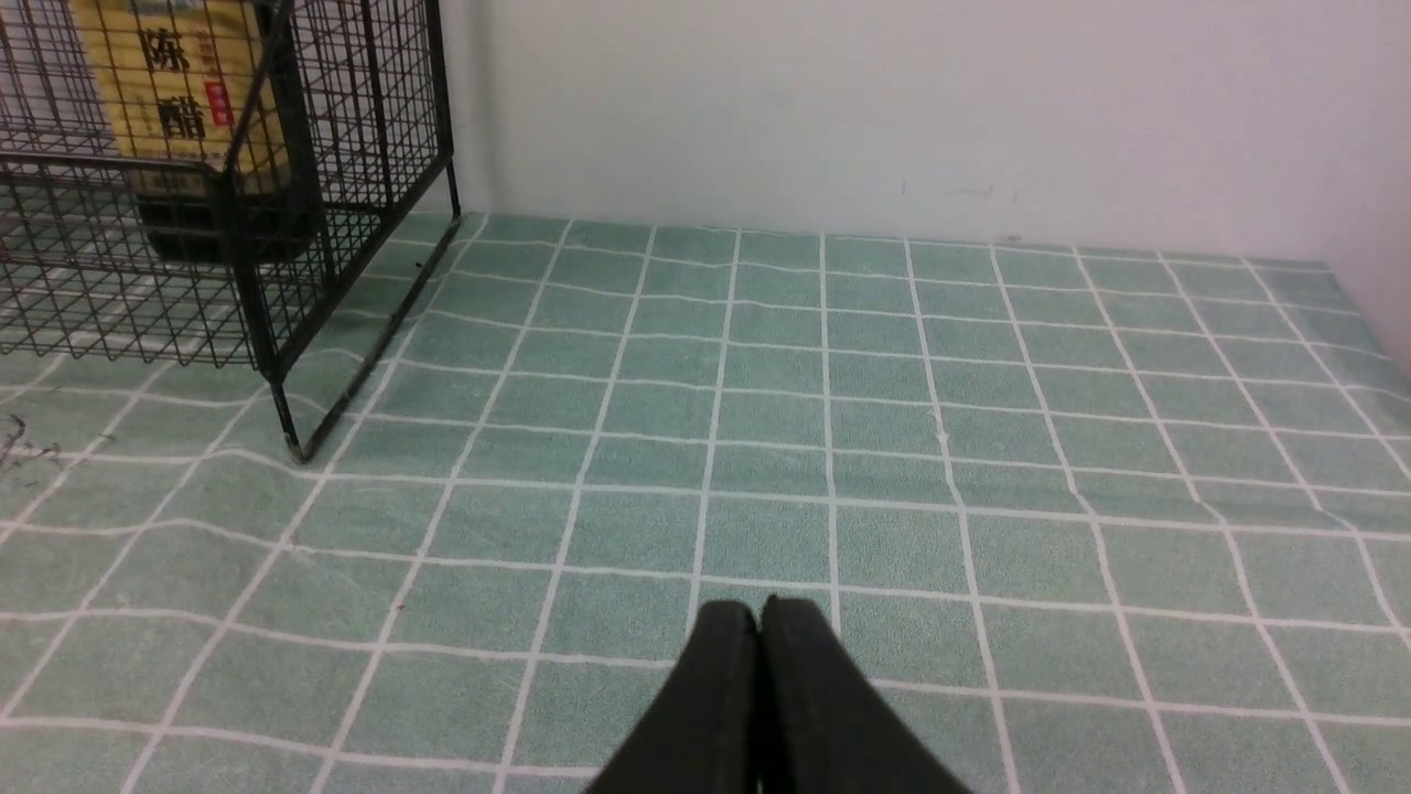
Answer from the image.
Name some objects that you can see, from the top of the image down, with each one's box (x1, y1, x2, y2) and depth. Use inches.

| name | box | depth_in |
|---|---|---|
| black wire basket | [0, 0, 461, 462] | 16.0 |
| black vinegar bottle | [71, 0, 322, 264] | 15.4 |

